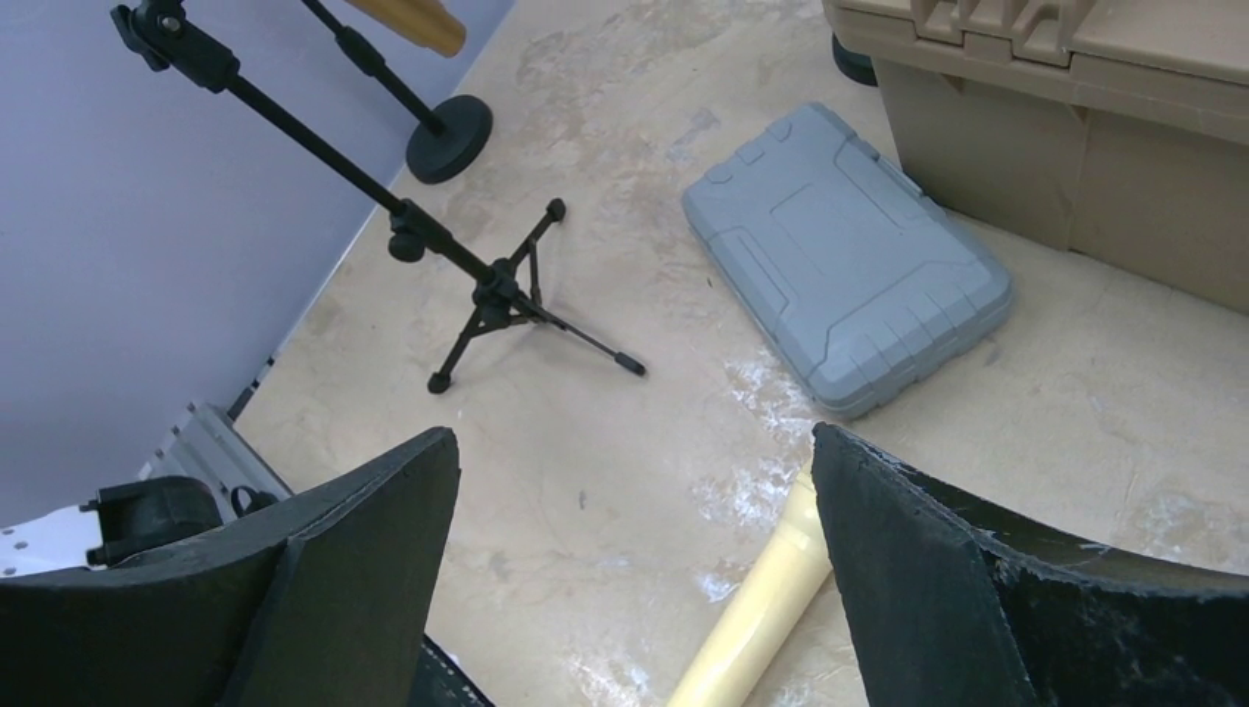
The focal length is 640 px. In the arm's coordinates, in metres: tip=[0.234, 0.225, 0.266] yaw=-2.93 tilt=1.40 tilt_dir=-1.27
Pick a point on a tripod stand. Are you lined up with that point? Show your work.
Tripod stand: at (162, 37)
Going straight down, the gripper lands at: (845, 637)
Error right in the image ~ -0.197 m
Error up in the image ~ 0.216 m
Image right, in the arm's axes = (cos(yaw), sin(yaw)) = (cos(-2.93), sin(-2.93)) = (-0.978, -0.210)
Image up, in the arm's axes = (-sin(yaw), cos(yaw)) = (0.210, -0.978)
Move = error right * image right + error up * image up = -0.197 * (-0.978, -0.210) + 0.216 * (0.210, -0.978) = (0.238, -0.170) m
Goal = tip + move = (0.234, 0.225) + (0.238, -0.170) = (0.472, 0.055) m
Distance to move = sqrt(0.238**2 + (-0.170)**2) = 0.292 m
Lined up (within 0.02 m)? 0.292 >= 0.02, so no
